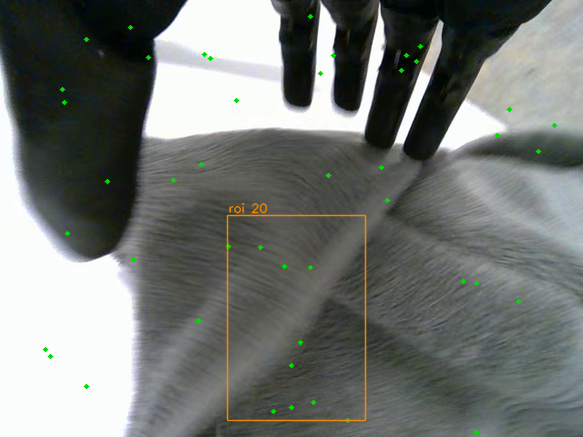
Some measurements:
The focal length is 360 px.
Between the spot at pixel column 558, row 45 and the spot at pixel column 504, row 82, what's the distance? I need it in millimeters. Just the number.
99

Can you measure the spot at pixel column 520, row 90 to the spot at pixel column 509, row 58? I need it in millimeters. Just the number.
67

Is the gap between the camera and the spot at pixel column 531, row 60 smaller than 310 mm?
no

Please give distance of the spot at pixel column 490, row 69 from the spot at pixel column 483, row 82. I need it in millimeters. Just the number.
26

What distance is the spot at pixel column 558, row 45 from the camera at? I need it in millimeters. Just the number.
621

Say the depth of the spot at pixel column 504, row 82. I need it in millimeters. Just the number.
701

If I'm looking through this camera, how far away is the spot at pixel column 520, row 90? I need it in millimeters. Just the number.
679

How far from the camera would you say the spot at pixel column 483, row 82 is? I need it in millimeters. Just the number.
733

